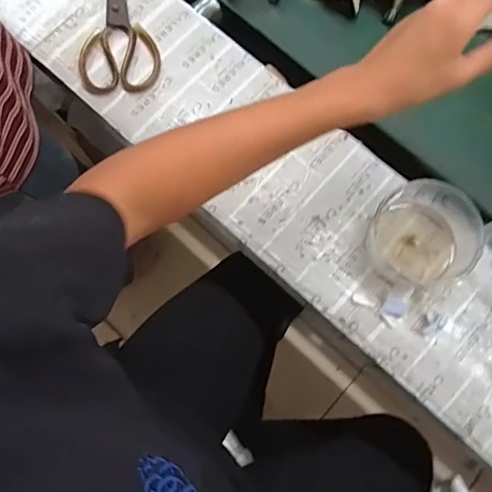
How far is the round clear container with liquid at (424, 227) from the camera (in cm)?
56.5
